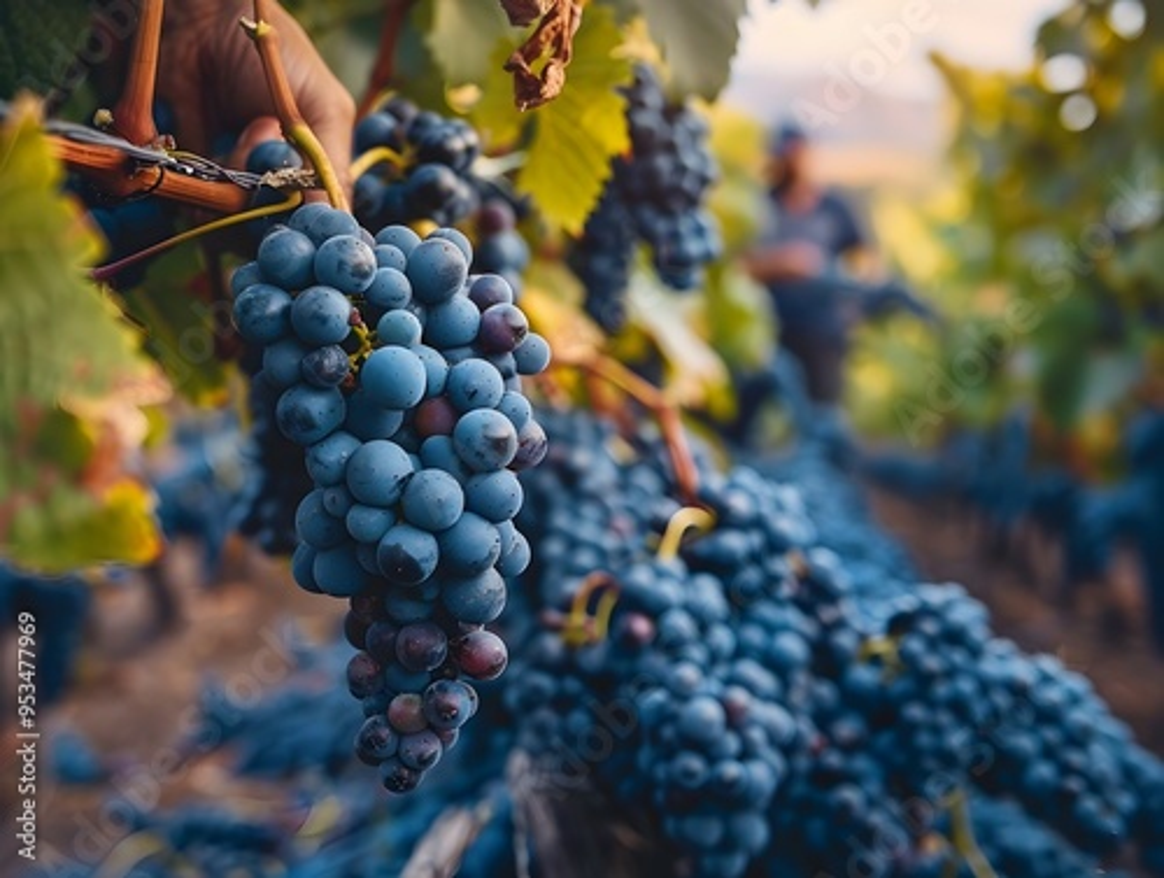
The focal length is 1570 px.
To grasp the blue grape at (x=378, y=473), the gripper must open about 1.5cm.
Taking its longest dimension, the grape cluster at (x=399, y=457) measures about 14.0cm.
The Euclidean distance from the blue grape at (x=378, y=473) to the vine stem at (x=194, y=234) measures 8.2cm.
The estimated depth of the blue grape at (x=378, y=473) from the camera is 39.4cm.
